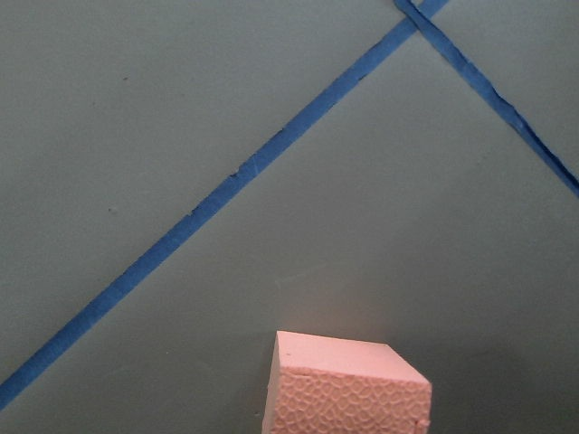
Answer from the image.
**please estimate depth for the point at column 14, row 400
Measure in inches. No need to be exact. Tell me briefly.**
It's roughly 8in from the lens.

**Can you tell how far the point at column 521, row 248 is from the camera, in inches? No need to be exact. Tell me briefly.**
The depth is 9in.

**Is the point at column 464, row 193 nearer than 4.9in to the camera or not?**
nope

**i need the depth for the point at column 20, row 175
Measure in inches. No need to be exact. Tell me briefly.**
The depth is 9in.

**Depth estimate for the point at column 23, row 185, please. Measure in inches. No need to be exact. Tell me briefly.**
Roughly 9in.

